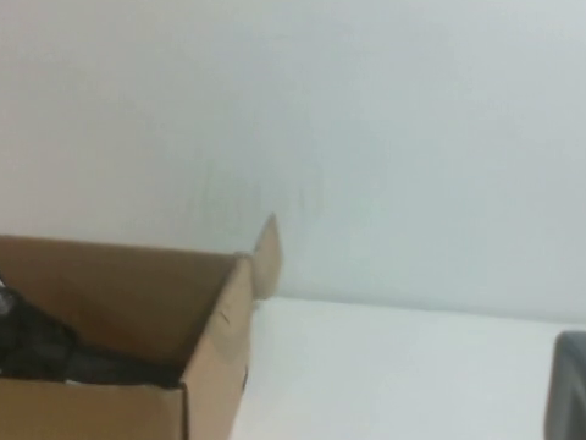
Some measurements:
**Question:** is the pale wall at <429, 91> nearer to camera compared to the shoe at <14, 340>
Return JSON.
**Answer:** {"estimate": false}

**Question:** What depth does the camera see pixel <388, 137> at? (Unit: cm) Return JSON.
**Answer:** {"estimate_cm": 74.7}

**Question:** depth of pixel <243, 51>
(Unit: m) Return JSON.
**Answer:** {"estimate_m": 0.738}

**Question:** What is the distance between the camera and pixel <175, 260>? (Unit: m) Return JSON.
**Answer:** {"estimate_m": 0.581}

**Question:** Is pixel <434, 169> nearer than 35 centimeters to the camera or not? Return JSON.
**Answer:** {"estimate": false}

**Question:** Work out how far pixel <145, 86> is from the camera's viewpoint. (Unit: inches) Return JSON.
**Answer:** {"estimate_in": 30.0}

